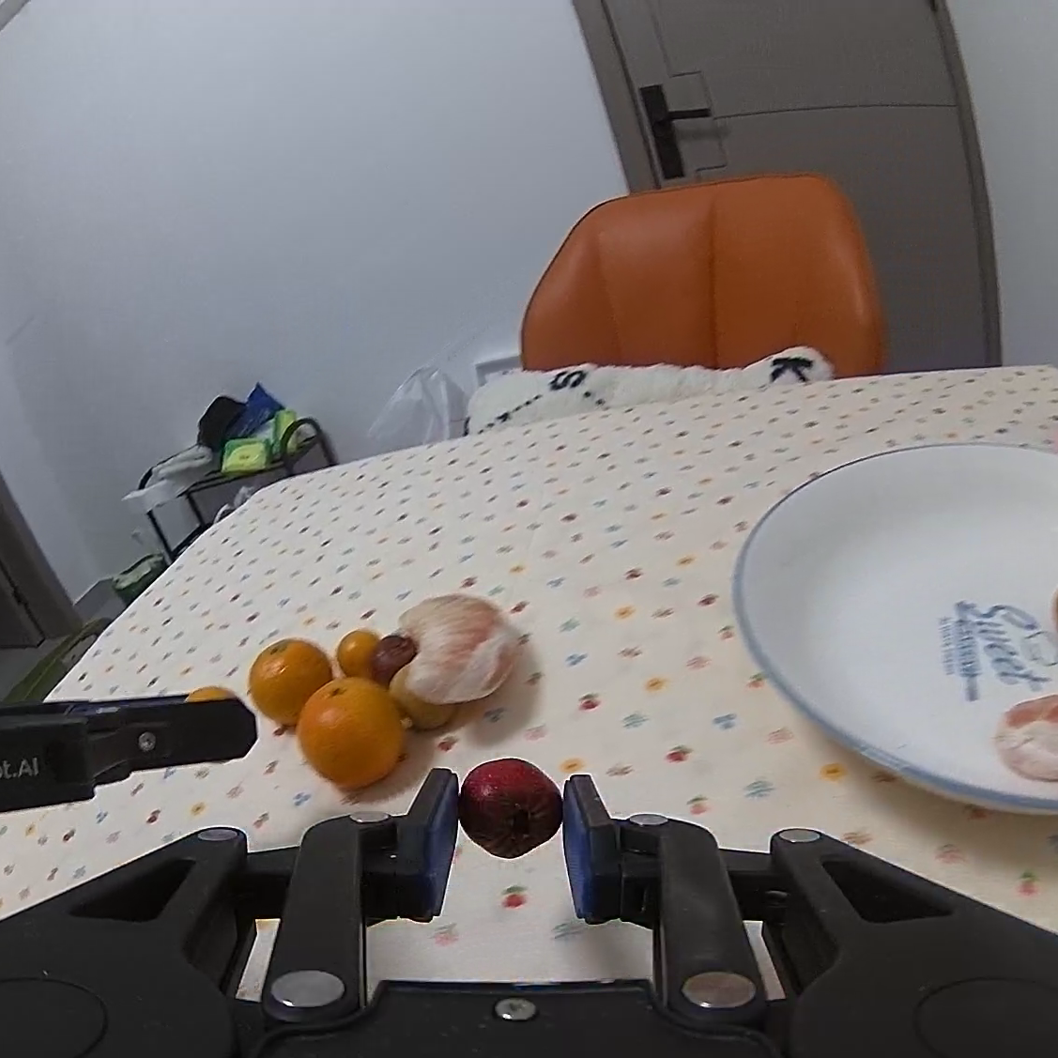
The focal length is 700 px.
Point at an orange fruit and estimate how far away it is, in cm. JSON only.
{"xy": [351, 735], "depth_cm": 24.1}
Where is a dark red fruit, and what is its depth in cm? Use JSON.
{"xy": [507, 803], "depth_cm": 12.9}
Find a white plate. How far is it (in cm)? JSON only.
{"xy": [862, 582], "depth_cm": 25.6}
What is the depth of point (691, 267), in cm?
74.9
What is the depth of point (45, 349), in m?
1.941
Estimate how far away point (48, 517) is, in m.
2.329
